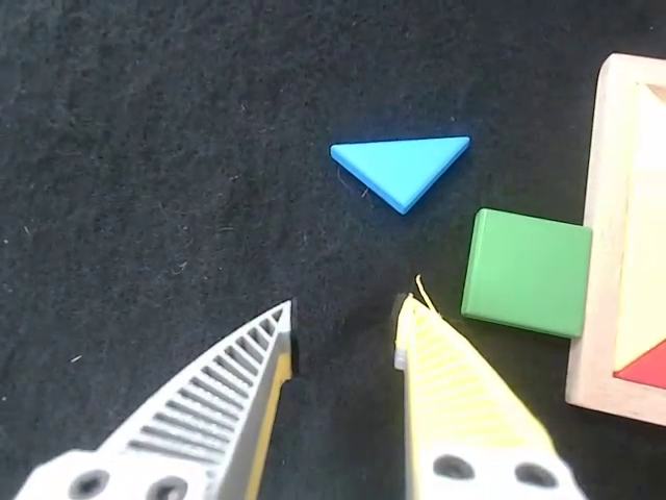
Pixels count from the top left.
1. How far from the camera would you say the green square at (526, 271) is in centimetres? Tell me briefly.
About 14.8 centimeters from the camera.
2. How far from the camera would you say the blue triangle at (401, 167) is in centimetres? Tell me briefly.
About 16.2 centimeters from the camera.
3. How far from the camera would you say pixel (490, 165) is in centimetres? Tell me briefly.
About 16.6 centimeters from the camera.
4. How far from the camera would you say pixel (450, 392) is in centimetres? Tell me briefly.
About 9.7 centimeters from the camera.
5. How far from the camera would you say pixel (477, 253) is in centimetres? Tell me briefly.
About 15.0 centimeters from the camera.
